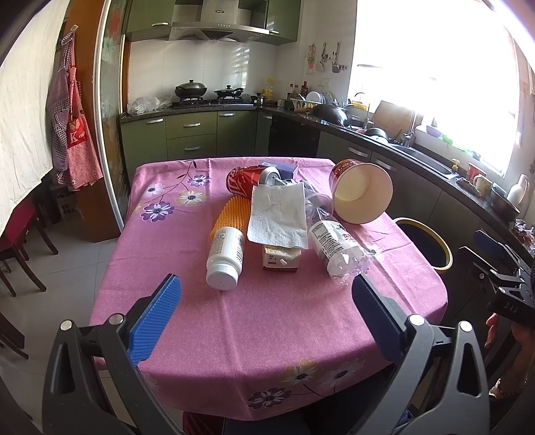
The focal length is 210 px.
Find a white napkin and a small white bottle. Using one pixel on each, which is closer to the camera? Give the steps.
White napkin: pixel (277, 222), depth ≈ 32.5 cm
Small white bottle: pixel (225, 257), depth ≈ 24.8 cm
Depths: 24.8 < 32.5
Answer: small white bottle
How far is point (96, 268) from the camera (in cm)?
100.4
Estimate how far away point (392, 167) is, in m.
0.813
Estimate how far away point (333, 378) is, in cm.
20.0
